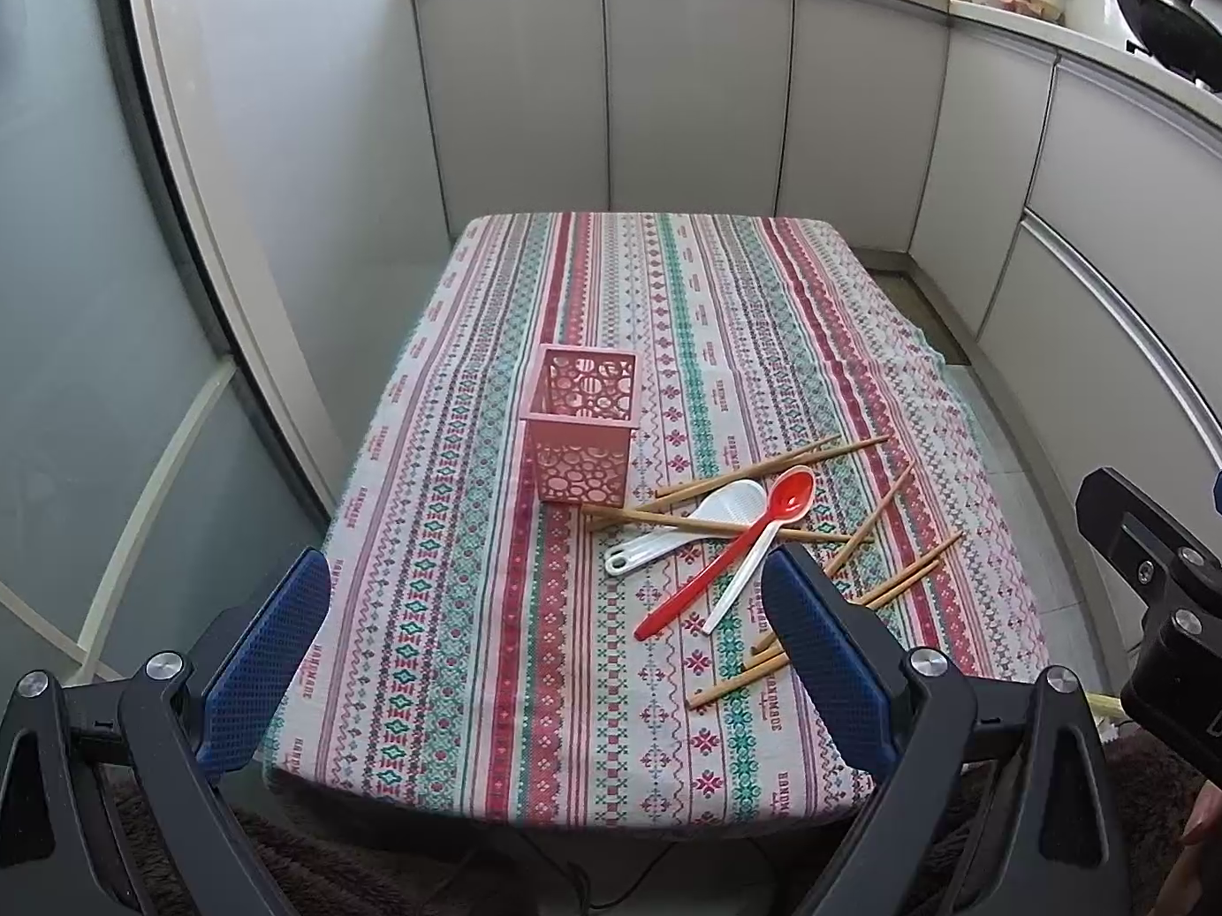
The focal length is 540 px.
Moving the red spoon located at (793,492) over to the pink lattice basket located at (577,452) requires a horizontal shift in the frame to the left.
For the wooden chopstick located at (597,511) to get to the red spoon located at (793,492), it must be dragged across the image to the right.
